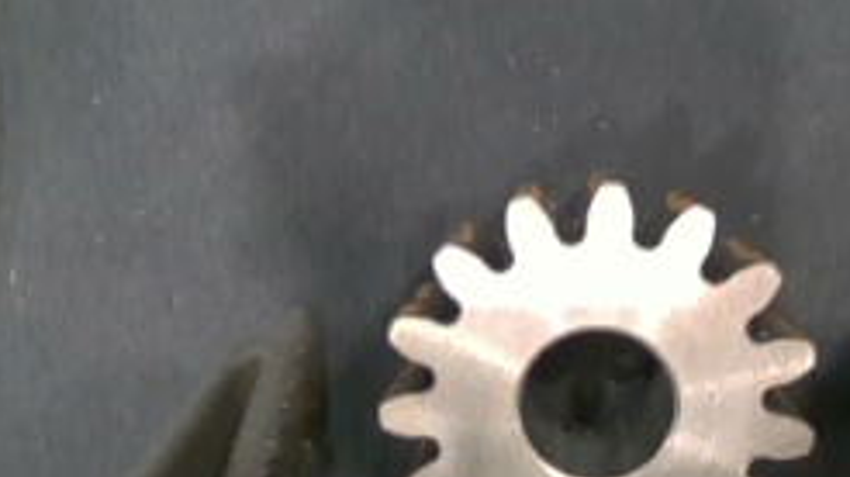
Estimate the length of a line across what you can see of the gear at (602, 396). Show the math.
True span ≈ 3.9 cm
Endpoints: (413, 306), (747, 465)
Span in pixels = √((747 − 413)² + (465 − 306)²) = 370 px
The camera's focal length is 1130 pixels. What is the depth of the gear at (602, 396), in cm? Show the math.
Distance = focal length × true span ÷ span in pixels = 1130 × 3.9 ÷ 370 = 11.9 cm
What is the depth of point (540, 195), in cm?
12.1
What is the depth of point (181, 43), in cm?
12.7
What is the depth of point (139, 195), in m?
0.131
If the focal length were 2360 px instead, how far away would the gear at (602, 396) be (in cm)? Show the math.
Distance = focal length × true span ÷ span in pixels = 2360 × 3.9 ÷ 370 = 24.9 cm
